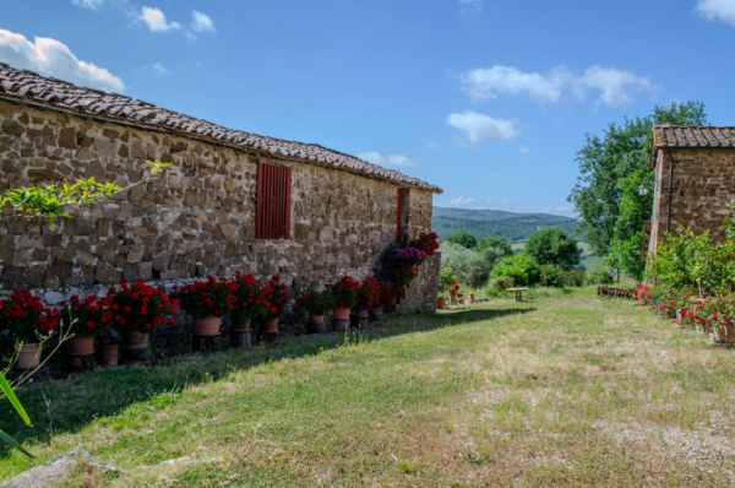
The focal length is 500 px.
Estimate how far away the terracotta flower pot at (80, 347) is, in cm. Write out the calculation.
Edge pixels: (67, 346), (94, 346)
Physical size: about 33.5 cm
Apparent size = 94 - 67 = 27 px
Depth = focal length * physical size / apparent size = 500 * 33.5 / 27 = 620.4 cm
